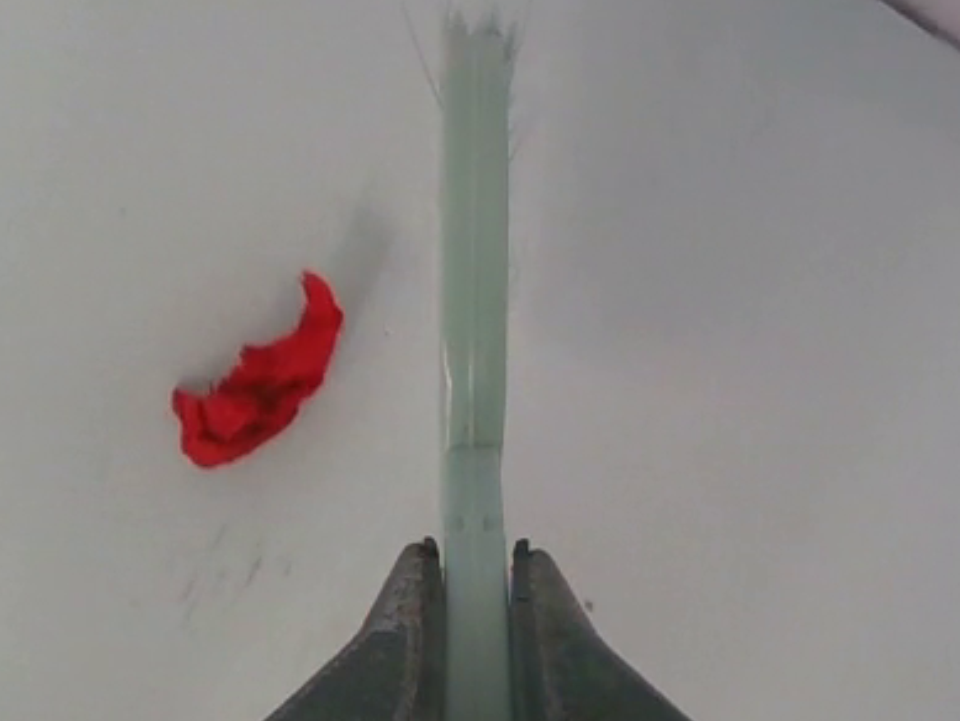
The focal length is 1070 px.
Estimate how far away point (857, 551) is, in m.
0.372
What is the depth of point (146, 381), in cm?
30.8
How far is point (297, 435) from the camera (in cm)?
32.0
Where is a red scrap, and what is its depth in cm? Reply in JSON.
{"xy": [233, 418], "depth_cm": 30.0}
